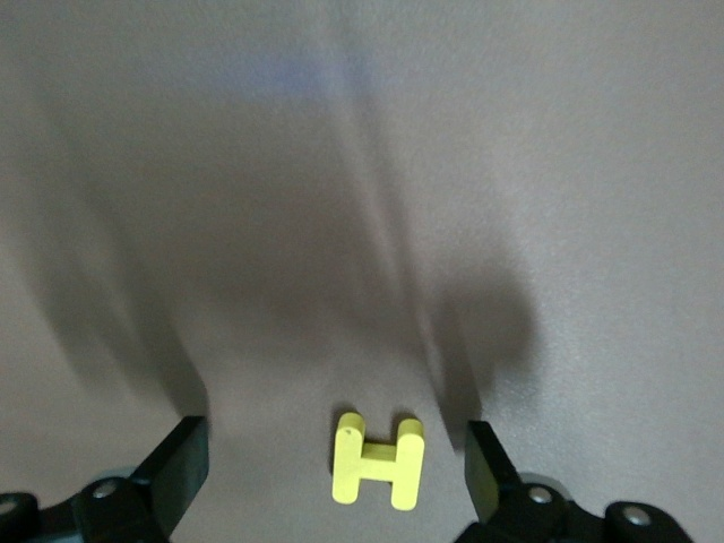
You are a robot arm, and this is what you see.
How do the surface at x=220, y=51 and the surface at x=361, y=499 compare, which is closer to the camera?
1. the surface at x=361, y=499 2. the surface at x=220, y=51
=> 2
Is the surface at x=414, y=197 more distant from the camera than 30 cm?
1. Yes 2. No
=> 2
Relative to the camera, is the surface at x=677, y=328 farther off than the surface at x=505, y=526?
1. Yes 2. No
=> 1
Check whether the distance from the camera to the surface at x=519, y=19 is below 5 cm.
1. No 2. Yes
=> 1
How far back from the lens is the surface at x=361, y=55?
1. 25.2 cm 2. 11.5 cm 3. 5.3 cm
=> 2
